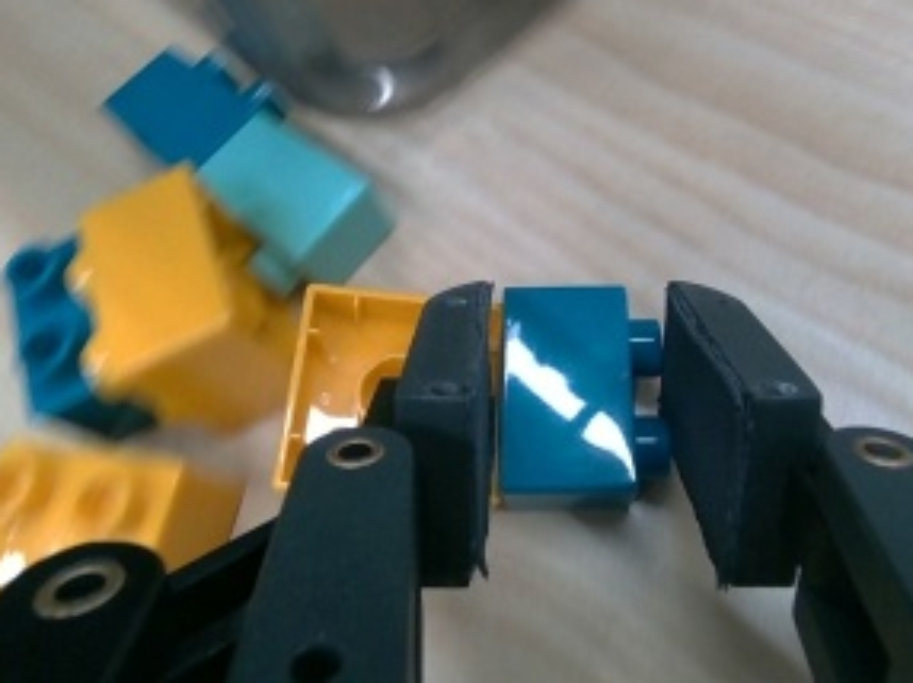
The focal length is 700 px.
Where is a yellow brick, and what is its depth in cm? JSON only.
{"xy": [186, 352], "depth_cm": 9.7}
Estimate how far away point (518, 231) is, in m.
0.132
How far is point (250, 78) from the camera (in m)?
0.147
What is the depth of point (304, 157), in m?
0.127
